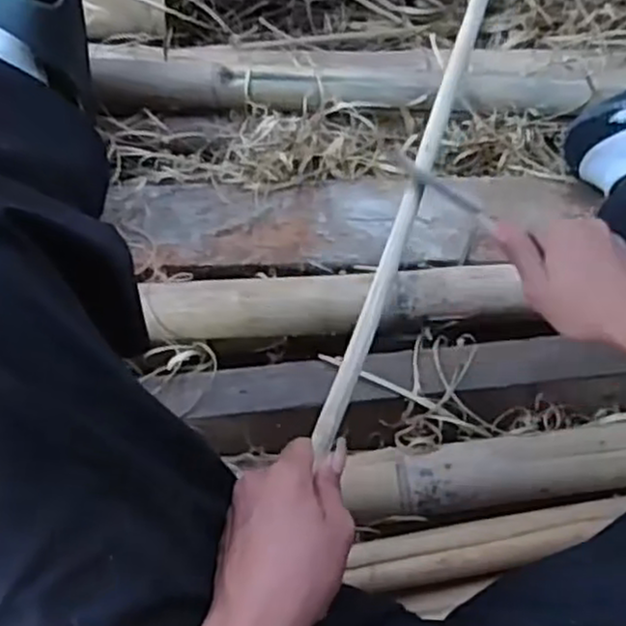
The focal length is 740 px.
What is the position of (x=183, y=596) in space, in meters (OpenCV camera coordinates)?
(-0.066, 0.146, 0.375)

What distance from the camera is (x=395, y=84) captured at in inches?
28.88

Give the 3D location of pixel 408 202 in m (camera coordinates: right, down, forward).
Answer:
(0.068, -0.076, 0.529)

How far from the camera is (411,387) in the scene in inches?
22.93

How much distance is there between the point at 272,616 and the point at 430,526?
9.19 inches

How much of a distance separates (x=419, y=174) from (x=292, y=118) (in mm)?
226

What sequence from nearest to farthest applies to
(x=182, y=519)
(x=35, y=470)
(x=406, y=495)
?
(x=35, y=470)
(x=182, y=519)
(x=406, y=495)

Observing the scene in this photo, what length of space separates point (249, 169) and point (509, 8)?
46.3 cm

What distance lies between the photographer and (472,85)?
2.382 feet

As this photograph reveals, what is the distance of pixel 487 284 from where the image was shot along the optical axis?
61.7cm

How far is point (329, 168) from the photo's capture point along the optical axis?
73.8cm

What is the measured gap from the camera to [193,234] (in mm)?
700

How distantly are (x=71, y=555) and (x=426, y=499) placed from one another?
11.24 inches

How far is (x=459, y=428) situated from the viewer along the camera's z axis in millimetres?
575

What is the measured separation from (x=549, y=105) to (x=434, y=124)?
0.687 feet

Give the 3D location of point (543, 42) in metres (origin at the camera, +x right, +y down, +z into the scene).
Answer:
(0.289, -0.333, 0.949)

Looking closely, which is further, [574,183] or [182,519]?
[574,183]

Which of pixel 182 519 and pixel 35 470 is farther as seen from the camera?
pixel 182 519

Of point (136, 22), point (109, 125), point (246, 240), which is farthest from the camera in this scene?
point (136, 22)

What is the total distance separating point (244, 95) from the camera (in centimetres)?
73.9

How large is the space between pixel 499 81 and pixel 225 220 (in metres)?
0.295

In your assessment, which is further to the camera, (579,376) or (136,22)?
(136,22)

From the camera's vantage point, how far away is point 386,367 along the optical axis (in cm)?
59.8
